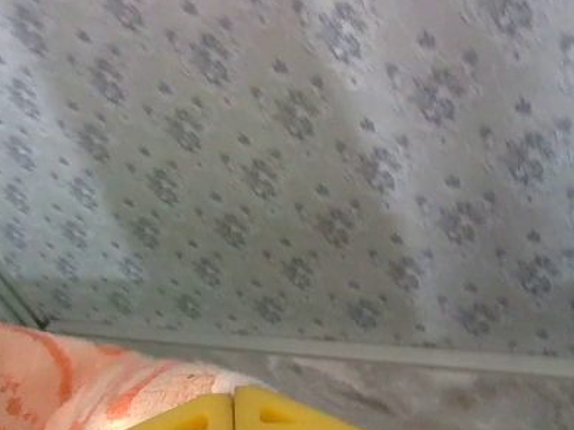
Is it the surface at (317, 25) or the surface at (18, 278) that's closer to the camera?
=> the surface at (317, 25)
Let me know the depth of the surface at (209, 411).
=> about 83 millimeters
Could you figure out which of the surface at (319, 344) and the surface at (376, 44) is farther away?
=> the surface at (319, 344)
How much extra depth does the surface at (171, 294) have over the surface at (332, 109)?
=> about 254 millimeters
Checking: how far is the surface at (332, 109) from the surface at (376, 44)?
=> about 68 millimeters
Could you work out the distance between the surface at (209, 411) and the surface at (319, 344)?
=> about 615 millimeters
